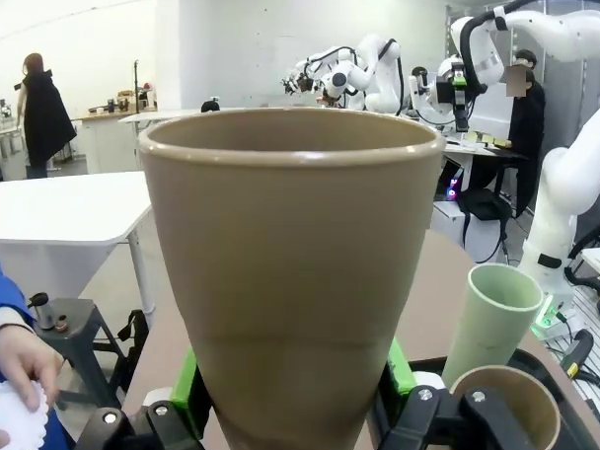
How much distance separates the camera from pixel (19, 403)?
0.23 meters

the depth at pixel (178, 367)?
0.41 meters

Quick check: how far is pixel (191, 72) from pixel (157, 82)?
0.50 meters

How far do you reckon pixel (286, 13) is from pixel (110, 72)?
2.61 meters

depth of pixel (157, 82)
3.27 meters

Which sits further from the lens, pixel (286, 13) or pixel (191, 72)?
pixel (286, 13)

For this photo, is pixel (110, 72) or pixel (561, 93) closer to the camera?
pixel (561, 93)

